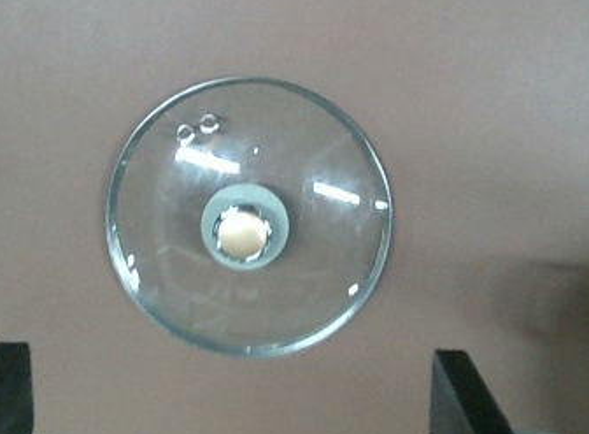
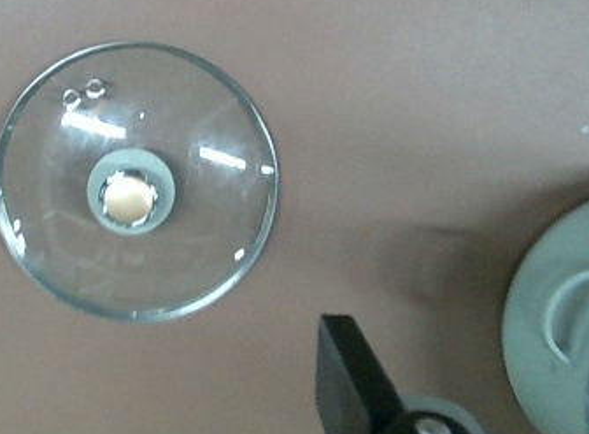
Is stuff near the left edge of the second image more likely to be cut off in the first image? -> no
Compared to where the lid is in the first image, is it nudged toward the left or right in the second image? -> left
